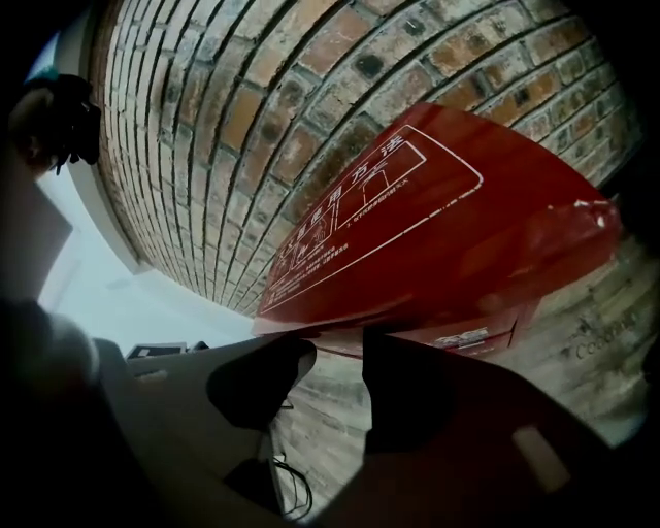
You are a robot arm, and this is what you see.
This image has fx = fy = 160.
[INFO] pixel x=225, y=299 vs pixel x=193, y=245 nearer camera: pixel x=193, y=245
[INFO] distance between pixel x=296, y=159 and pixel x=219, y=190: 8 inches
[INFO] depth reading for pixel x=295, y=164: 10 inches
